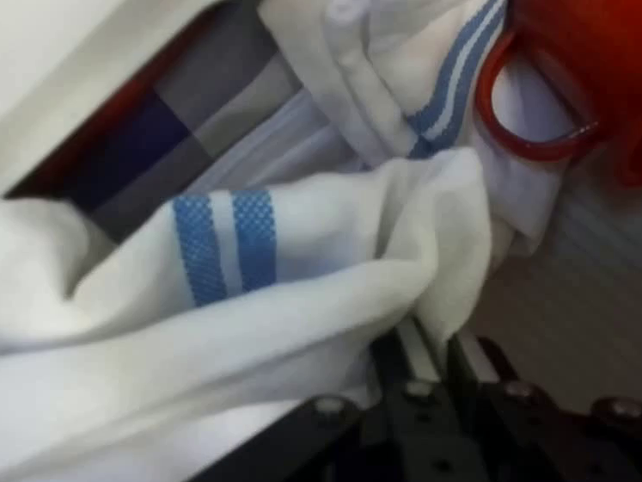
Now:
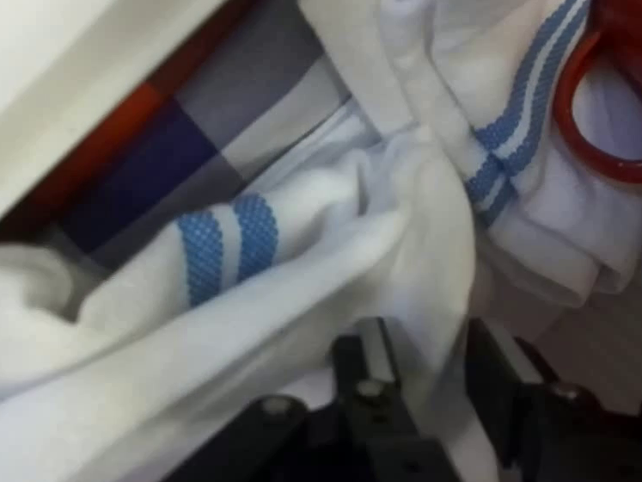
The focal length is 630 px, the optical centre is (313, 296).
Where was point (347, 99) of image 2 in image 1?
[299, 89]
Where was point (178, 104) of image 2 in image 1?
[156, 93]
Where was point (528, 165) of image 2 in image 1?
[453, 146]
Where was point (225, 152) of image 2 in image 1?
[196, 134]
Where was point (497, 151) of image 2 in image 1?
[425, 133]
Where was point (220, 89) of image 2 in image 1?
[192, 81]
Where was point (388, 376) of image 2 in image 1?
on the gripper
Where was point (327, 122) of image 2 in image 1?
[282, 108]
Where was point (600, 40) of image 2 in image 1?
[514, 39]
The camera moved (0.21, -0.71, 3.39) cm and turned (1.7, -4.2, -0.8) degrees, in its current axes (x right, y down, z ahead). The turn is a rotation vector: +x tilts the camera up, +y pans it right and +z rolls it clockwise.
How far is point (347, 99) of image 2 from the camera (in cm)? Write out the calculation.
In image 1: (299, 89)
Lens distortion: small
Without the rotation = (299, 89) rotated by (-1.7, 4.2, 0.8) degrees = (348, 109)
Parallax in y = 109 - 99 = 10 px
Pixels from centre = 109 - 296 = -187 px
Depth = (focal length * move down - pixels from centre * move ahead) / parallax = (630 * (-0.71) - (-187) * 3.39) / 10 = (-447.3 - (-633.93)) / 10 = 186.63 / 10 = 18.7 cm
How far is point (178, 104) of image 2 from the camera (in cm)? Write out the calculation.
In image 1: (156, 93)
Lens distortion: small
Without the rotation = (156, 93) rotated by (-1.7, 4.2, 0.8) degrees = (208, 115)
Parallax in x = 208 - 178 = 30 px
Pixels from centre = 208 - 313 = -105 px
Depth = (focal length * move right - pixels from centre * move ahead) / parallax = (630 * 0.21 - (-105) * 3.39) / 30 = (132.3 - (-355.95)) / 30 = 488.25 / 30 = 16.3 cm
